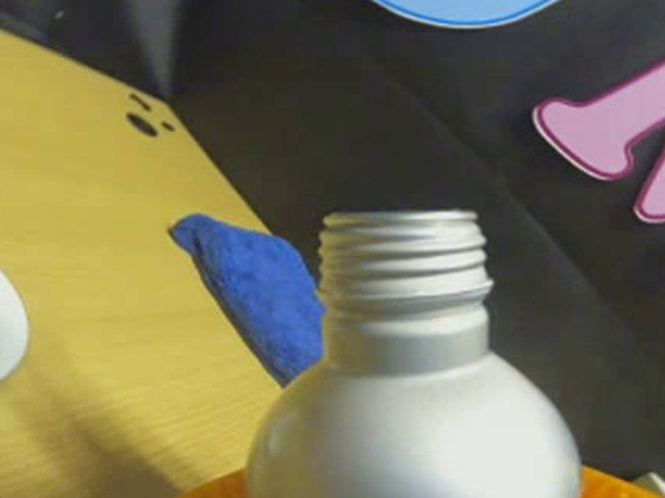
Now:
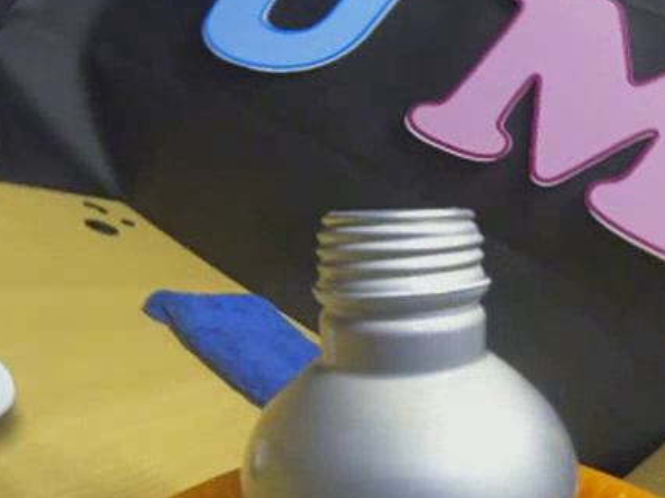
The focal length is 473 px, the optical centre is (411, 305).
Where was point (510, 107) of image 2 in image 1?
[645, 134]
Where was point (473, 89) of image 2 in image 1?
[617, 103]
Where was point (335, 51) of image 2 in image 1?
[488, 19]
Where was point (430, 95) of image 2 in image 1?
[570, 95]
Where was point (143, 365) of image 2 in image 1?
[160, 302]
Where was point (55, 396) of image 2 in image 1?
[58, 323]
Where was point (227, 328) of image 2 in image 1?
[259, 275]
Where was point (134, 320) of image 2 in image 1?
[158, 242]
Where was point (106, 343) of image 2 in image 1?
[124, 264]
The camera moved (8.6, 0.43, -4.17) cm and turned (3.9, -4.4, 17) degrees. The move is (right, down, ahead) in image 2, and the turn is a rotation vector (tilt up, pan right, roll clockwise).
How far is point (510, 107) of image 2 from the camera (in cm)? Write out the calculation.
Same point in image 1: (645, 134)
Lens distortion: too large to triangulate
Estimated depth ≈ 41.0 cm
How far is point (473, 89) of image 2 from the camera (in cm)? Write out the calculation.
Same point in image 1: (617, 103)
Lens distortion: too large to triangulate
Estimated depth ≈ 41.3 cm
